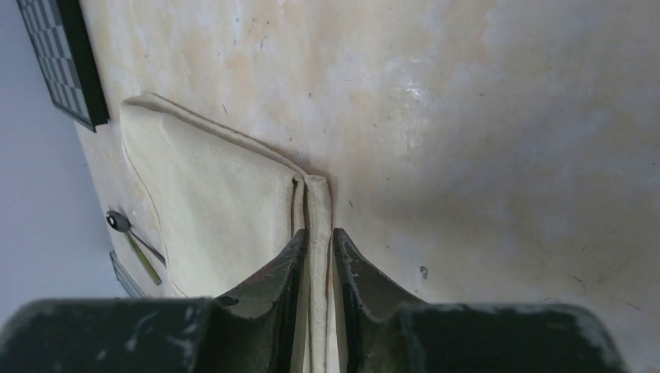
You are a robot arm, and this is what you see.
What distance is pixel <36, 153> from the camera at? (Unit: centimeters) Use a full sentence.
Seen from the camera, pixel <36, 153> lies at a depth of 63.0 cm.
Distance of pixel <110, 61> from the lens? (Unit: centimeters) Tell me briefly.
The depth of pixel <110, 61> is 36.2 cm.
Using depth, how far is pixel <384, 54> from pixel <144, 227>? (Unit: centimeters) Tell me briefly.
The 3D distance between pixel <384, 54> and pixel <144, 227> comes to 45.6 cm.
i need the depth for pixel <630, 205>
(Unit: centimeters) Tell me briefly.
The image puts pixel <630, 205> at a depth of 8.5 cm.
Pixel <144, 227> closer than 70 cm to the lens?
Yep
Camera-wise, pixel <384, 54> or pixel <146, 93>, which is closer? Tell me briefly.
Depth-wise, of pixel <384, 54> and pixel <146, 93>, the nearer is pixel <384, 54>.
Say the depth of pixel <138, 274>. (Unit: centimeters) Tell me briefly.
The z-distance from the camera to pixel <138, 274> is 59.4 cm.
